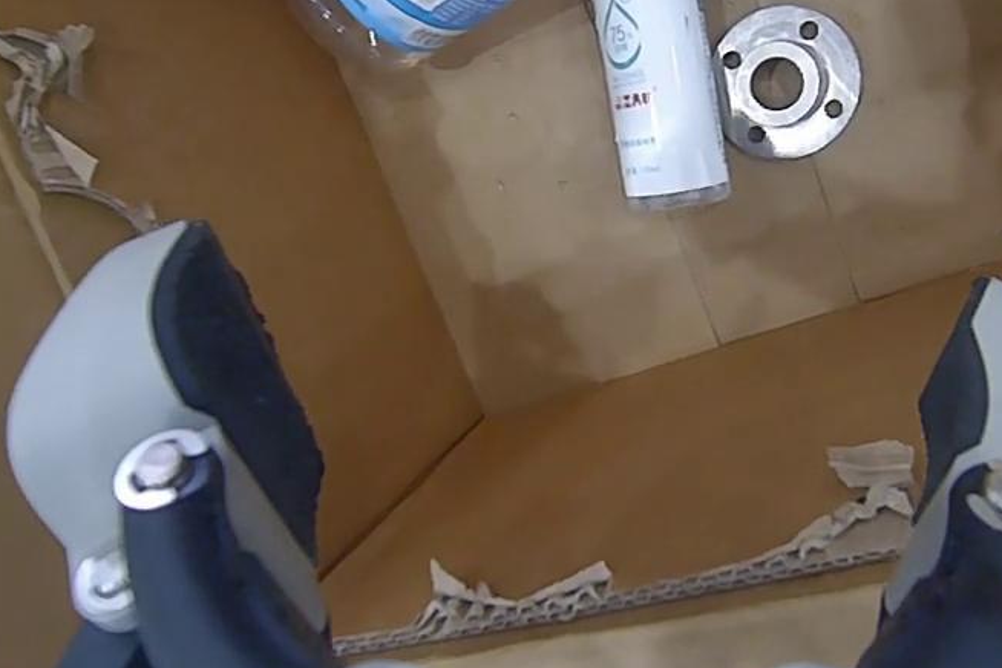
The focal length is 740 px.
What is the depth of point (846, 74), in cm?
26.1
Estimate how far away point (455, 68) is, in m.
0.314
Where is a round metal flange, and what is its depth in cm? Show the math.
Position in the image: (786, 65)
Edges: (780, 6), (800, 157)
Size in the image = sqrt((800 - 780)^2 + (157 - 6)^2) = 152 px
Actual size ≈ 5.4 cm
Distance = focal length * actual size / size in the image = 740 * 5.4 / 152 = 26.3 cm
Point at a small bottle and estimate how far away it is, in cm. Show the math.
Position in the image: (650, 20)
Edges: (604, 70), (710, 52)
Size in the image = sqrt((710 - 604)^2 + (70 - 52)^2) = 108 px
Actual size ≈ 3.7 cm
Distance = focal length * actual size / size in the image = 740 * 3.7 / 108 = 25.4 cm
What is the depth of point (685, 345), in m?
0.310
